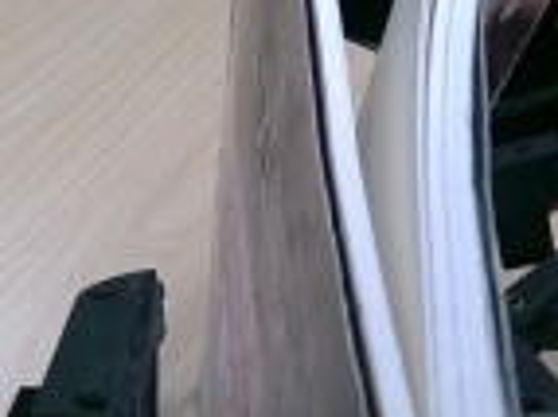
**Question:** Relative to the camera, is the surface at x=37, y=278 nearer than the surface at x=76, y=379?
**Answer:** no

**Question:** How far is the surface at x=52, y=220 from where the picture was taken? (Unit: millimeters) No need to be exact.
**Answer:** 407 millimeters

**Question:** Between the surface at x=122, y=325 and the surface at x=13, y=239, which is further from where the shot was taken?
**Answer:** the surface at x=13, y=239

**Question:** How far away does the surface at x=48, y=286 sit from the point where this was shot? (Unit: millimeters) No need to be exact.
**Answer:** 379 millimeters

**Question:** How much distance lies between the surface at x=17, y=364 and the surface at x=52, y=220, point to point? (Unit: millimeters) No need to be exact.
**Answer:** 86 millimeters

